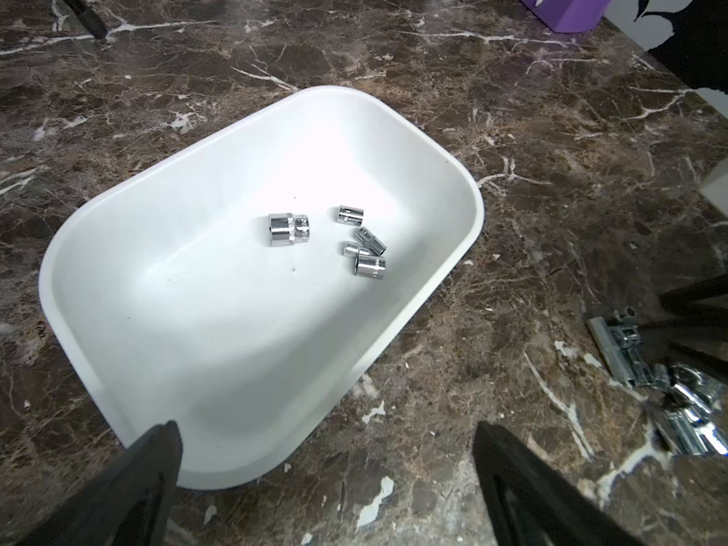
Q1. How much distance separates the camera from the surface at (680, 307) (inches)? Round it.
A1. 9 in

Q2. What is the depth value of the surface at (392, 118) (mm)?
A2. 233 mm

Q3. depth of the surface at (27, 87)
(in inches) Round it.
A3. 10 in

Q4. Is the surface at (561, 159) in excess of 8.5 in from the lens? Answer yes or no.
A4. Yes

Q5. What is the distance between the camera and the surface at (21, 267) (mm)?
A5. 187 mm

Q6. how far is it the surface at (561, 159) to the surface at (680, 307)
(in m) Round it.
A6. 0.20 m

